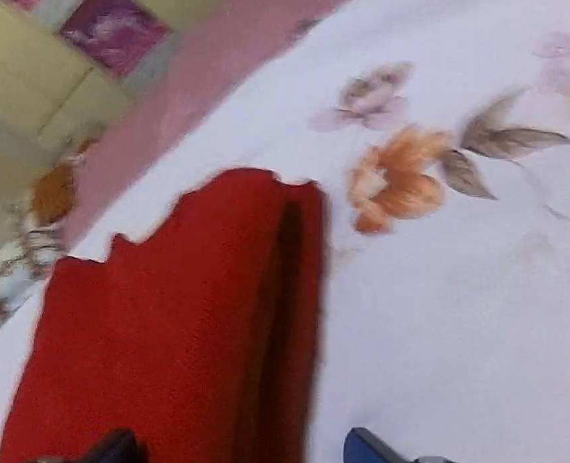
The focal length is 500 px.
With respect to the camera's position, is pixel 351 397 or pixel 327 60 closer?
pixel 351 397

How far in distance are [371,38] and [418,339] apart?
0.653ft

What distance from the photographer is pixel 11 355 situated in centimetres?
45.6

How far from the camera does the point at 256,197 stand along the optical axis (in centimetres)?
19.7

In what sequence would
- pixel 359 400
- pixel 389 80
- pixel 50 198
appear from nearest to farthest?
pixel 359 400 < pixel 389 80 < pixel 50 198

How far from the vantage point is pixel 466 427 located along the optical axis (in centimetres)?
12.6

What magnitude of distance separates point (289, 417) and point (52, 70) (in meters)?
2.648

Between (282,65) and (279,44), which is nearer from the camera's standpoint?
(282,65)

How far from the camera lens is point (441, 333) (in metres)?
0.151

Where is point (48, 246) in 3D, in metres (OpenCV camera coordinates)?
(-0.768, 0.028, 1.492)

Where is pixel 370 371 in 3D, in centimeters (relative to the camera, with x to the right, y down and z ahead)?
(3.0, 4.7, 16.2)

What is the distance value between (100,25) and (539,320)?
8.509 ft

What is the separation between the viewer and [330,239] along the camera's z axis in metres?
0.214

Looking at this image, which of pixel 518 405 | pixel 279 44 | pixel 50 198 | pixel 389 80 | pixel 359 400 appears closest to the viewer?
pixel 518 405

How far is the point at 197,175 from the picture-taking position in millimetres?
344

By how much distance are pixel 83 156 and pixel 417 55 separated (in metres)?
2.200

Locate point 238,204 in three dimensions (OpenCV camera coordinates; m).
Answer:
(-0.018, -0.010, 0.190)

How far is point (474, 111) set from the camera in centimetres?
19.3

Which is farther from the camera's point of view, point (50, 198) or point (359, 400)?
point (50, 198)

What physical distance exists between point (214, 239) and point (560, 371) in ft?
0.401

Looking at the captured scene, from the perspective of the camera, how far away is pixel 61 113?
97.54 inches

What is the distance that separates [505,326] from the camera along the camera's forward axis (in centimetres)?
13.6

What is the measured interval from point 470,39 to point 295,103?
11.8 cm
